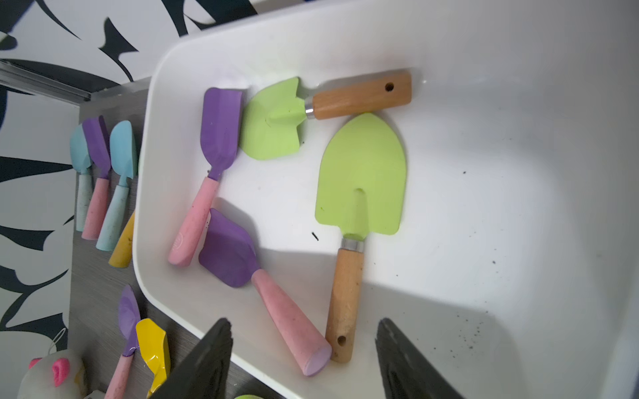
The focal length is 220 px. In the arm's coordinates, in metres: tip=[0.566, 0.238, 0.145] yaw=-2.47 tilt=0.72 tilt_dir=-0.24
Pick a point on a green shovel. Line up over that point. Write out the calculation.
Green shovel: at (362, 180)
Going straight down, the gripper lands at: (371, 273)
Gap right in the image ≈ -0.004 m
Gap up in the image ≈ 0.076 m
Image right, in the arm's axes = (cos(yaw), sin(yaw)) = (cos(-2.47), sin(-2.47)) = (-0.783, -0.622)
Image up, in the arm's axes = (-sin(yaw), cos(yaw)) = (0.622, -0.783)
Move = gap right · image right + gap up · image up = -0.004 · (-0.783, -0.622) + 0.076 · (0.622, -0.783) = (0.050, -0.057) m
Goal = tip + move = (0.566, 0.238) + (0.050, -0.057) = (0.616, 0.181) m
Length of the move = √(0.050² + (-0.057)²) = 0.076 m
Lined up already (within 0.02 m)? 0.076 ≥ 0.02, so no
